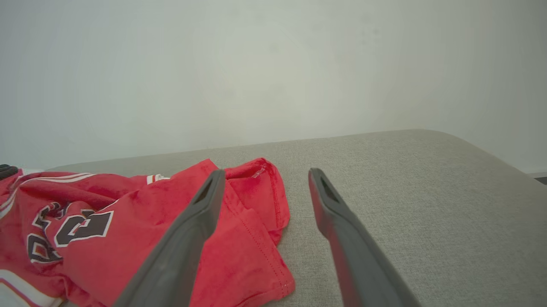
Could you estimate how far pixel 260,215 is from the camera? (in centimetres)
about 25.0 centimetres
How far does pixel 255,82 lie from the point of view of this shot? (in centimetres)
about 57.8 centimetres
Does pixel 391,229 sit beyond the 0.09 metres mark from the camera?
yes
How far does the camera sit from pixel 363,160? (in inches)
about 13.7 inches
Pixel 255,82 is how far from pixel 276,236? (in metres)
about 0.476 metres
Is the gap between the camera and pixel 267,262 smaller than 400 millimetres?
yes
